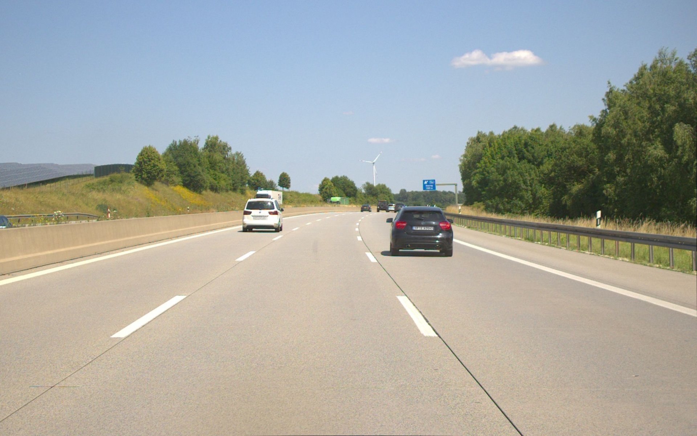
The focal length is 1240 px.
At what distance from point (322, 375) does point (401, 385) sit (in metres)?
0.87

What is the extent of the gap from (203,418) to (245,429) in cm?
53

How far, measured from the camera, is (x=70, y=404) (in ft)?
30.2

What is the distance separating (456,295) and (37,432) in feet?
41.5

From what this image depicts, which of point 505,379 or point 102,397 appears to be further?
point 505,379

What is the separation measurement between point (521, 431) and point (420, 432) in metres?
0.69

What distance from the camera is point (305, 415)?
8838mm

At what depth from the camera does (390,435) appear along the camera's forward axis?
26.6ft

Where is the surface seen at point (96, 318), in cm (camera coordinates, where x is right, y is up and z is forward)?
(-316, -132, 1574)

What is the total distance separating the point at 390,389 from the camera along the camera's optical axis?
10041 millimetres

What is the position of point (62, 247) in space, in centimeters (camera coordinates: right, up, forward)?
(-675, -81, 2964)

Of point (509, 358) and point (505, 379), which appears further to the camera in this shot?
point (509, 358)

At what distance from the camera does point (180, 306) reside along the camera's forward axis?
57.4ft

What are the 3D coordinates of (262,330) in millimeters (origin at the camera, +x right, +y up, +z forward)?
(-979, -1348, 14514)

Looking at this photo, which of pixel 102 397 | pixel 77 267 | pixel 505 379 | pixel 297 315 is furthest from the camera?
pixel 77 267

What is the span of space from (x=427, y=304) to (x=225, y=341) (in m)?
5.62

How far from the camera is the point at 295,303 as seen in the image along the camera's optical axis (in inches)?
723

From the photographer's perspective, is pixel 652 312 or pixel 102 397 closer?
pixel 102 397

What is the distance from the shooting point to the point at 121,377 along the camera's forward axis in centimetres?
1067

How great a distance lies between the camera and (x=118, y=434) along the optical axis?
806 centimetres

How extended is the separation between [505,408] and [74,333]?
21.0 ft

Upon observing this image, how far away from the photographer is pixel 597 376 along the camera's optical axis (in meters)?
10.9

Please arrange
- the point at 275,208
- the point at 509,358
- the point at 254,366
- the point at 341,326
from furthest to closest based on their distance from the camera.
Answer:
1. the point at 275,208
2. the point at 341,326
3. the point at 509,358
4. the point at 254,366
